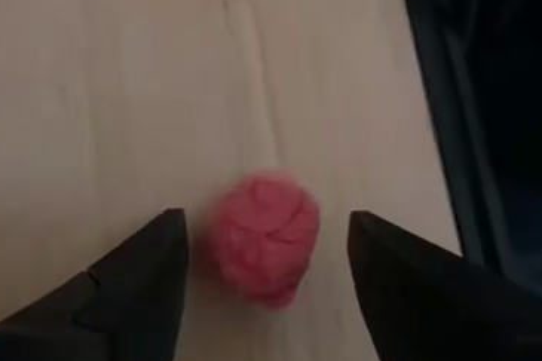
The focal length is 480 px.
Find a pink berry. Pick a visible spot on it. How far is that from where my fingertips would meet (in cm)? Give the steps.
Where the fingertips would meet: pixel (267, 238), depth ≈ 11.0 cm
Pink berry: pixel (265, 238), depth ≈ 9.8 cm
Ahead = object depth - fingertip depth = 9.8 - 11.0 = -1.2 cm
Right of the fingertips ≈ -0.2 cm
Down from the fingertips ≈ -0.2 cm
Straight-line distance = √(ahead² + right² + down²) = √((-1.2)² + (-0.2)² + (-0.2)²) = 1.2 cm
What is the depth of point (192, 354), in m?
0.105
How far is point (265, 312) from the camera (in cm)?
11.3
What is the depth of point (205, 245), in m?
0.111
